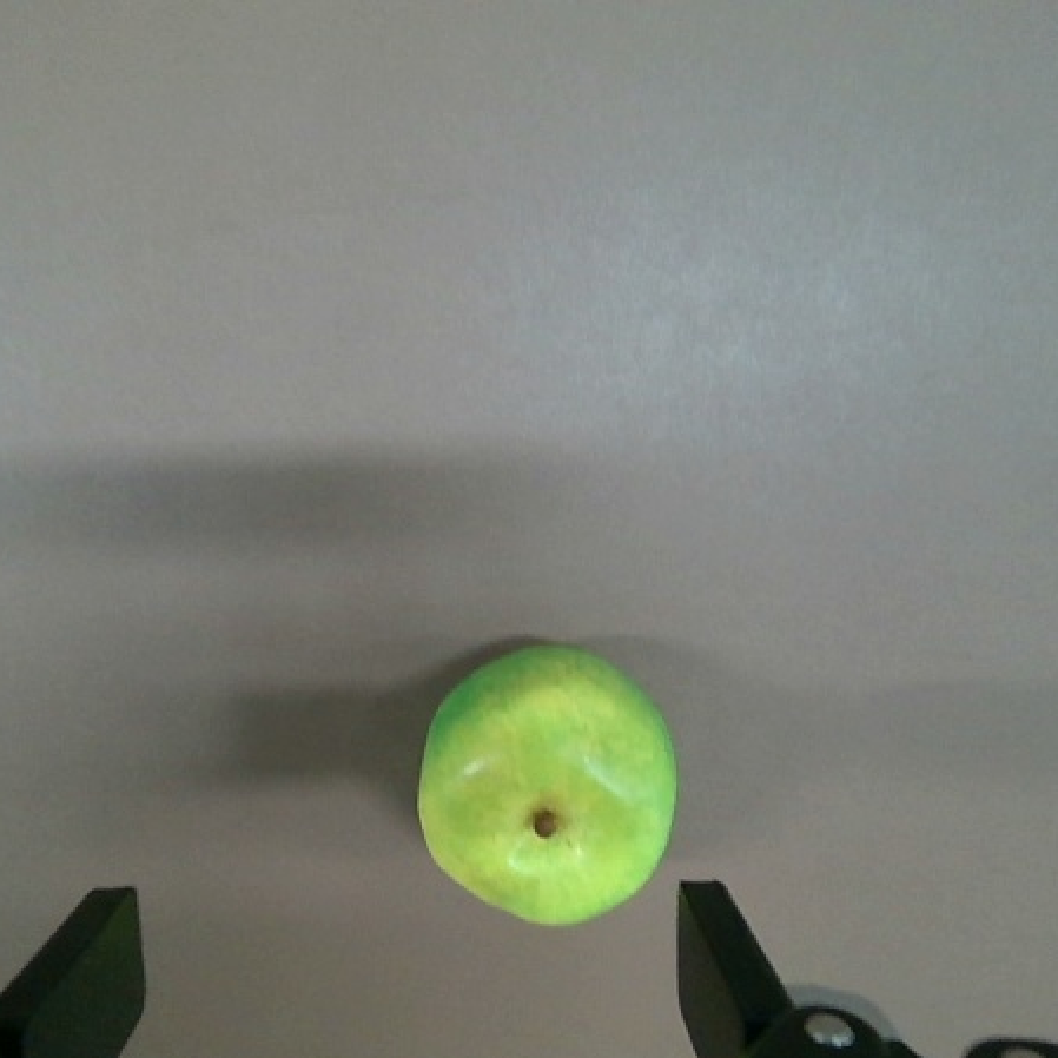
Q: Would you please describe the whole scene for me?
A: A green apple, seen from above with its stem end facing the camera, rests on a plain grey surface. Soft shadows fall across the surface, and there is a faint glare towards the upper right. Two dark gripper fingers reach in from the bottom edge of the photo.
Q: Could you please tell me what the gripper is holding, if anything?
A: Nothing; it is open.
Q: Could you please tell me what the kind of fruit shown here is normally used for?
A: Eating, as a snack or in cooking.
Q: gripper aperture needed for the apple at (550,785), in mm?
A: Probably around 74 millimetres.
